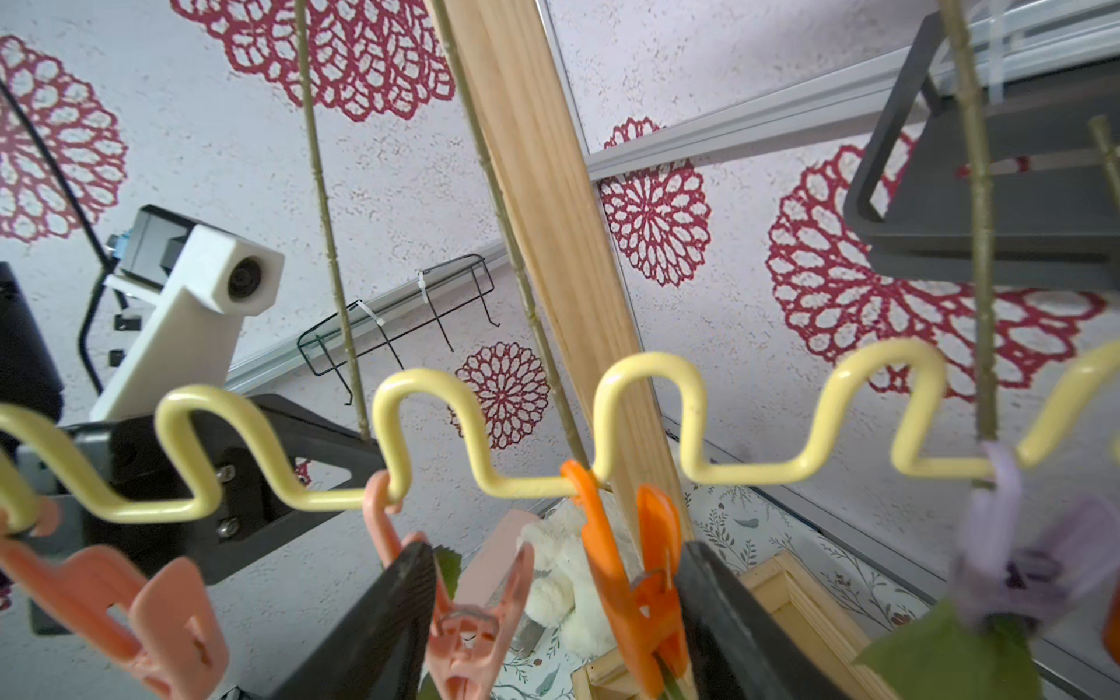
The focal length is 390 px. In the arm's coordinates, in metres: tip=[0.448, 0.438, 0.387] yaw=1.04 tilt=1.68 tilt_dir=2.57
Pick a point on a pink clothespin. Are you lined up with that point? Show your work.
Pink clothespin: pixel (479, 625)
Going straight down, the gripper lands at: (558, 566)
Error right in the image: about -0.027 m
Error up in the image: about 0.001 m
Image right, in the arm's axes = (cos(yaw), sin(yaw)) = (cos(1.04), sin(1.04)) = (0.506, 0.862)
Image up, in the arm's axes = (-sin(yaw), cos(yaw)) = (-0.862, 0.506)
Move = error right * image right + error up * image up = -0.027 * (0.506, 0.862) + 0.001 * (-0.862, 0.506) = (-0.015, -0.023) m
Goal = tip + move = (0.448, 0.438) + (-0.015, -0.023) = (0.433, 0.415) m
Length of the move = sqrt((-0.015)^2 + (-0.023)^2) = 0.027 m
Lined up (within 0.02 m)? 0.027 >= 0.02, so no
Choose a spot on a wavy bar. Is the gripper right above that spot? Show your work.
Wavy bar: pixel (418, 389)
Going straight down, the gripper lands at: (558, 566)
Error right in the image: about -0.011 m
Error up in the image: about -0.001 m
Image right, in the arm's axes = (cos(yaw), sin(yaw)) = (cos(1.04), sin(1.04)) = (0.506, 0.862)
Image up, in the arm's axes = (-sin(yaw), cos(yaw)) = (-0.862, 0.506)
Move = error right * image right + error up * image up = -0.011 * (0.506, 0.862) + (-0.001) * (-0.862, 0.506) = (-0.005, -0.010) m
Goal = tip + move = (0.448, 0.438) + (-0.005, -0.010) = (0.443, 0.428) m
Length of the move = sqrt((-0.005)^2 + (-0.010)^2) = 0.011 m
Lined up (within 0.02 m)? 0.011 < 0.02, so yes
